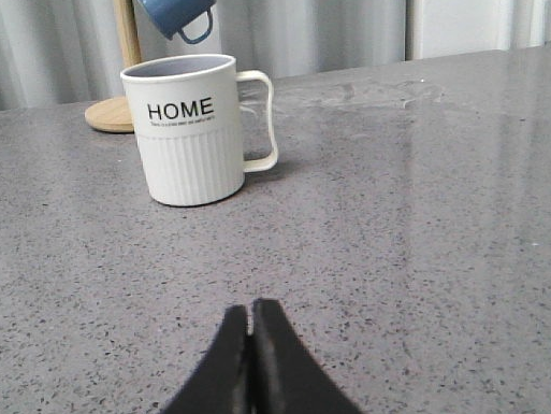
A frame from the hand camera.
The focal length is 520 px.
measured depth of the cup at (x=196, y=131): 14 in
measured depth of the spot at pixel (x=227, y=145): 15 in
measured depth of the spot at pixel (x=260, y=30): 30 in
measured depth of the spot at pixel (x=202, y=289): 11 in
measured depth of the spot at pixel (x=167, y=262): 12 in
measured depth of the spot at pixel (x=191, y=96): 13 in
